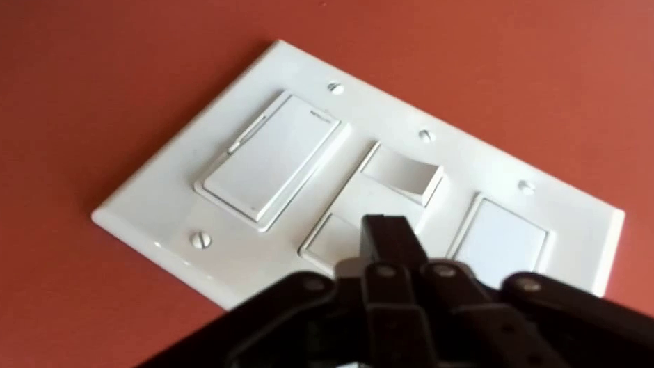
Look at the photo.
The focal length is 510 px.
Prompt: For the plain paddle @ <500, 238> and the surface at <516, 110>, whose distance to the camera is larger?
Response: surface at <516, 110>

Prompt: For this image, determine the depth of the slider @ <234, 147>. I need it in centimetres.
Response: 19.8

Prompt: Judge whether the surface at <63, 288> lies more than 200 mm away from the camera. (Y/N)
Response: N

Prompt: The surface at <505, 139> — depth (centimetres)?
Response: 23.3

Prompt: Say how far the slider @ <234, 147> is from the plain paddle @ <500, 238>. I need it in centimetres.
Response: 10.8

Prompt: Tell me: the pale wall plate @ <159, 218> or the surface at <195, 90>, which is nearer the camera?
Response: pale wall plate @ <159, 218>

